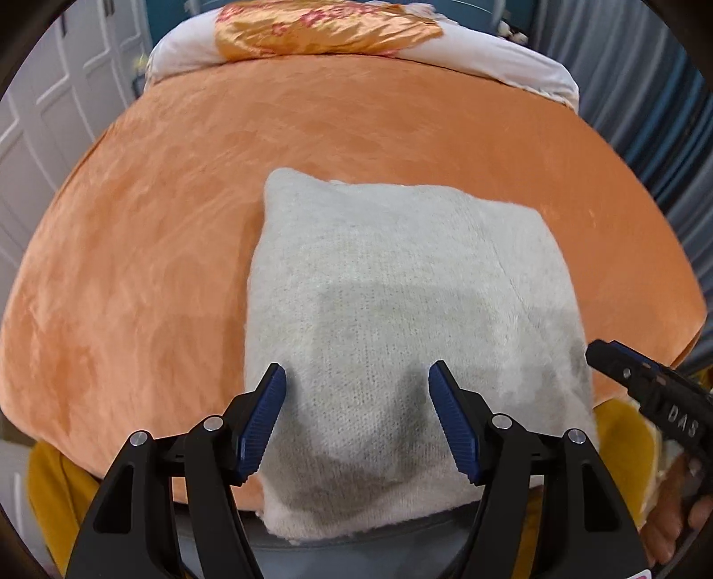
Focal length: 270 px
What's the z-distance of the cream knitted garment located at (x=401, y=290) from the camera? around 14.9 cm
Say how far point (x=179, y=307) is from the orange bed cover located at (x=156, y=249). around 8.9 cm
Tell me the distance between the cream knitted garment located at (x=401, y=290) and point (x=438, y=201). around 9.3 cm
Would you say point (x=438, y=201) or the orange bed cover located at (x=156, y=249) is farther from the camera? the orange bed cover located at (x=156, y=249)
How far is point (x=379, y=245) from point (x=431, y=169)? around 21.5 cm
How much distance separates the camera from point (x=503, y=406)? around 12.8 cm
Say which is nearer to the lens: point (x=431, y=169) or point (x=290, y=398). point (x=290, y=398)
